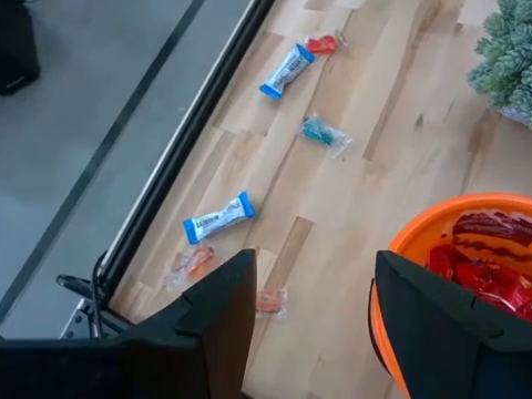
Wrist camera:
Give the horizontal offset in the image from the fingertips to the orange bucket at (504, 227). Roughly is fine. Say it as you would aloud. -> Right: one hundred sixty-two millimetres.
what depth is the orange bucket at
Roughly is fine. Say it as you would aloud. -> Two hundred seventy-nine millimetres.
